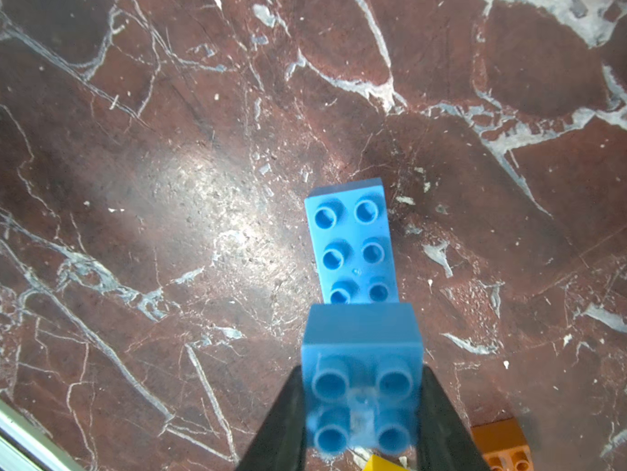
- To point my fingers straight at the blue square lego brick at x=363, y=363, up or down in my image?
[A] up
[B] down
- [A]
